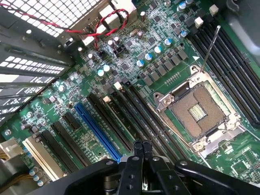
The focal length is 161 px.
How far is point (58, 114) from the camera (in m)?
0.214
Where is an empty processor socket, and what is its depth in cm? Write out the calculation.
Location: (199, 112)
Edges: (184, 93), (210, 131)
Size in pixels = sqrt((210 - 184)^2 + (131 - 93)^2) = 46 px
Real size: about 5.8 cm
Depth = focal length * real size / size in pixels = 161 * 5.8 / 46 = 20.3 cm
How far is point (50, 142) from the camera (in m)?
0.208
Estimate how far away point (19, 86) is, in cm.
16.1
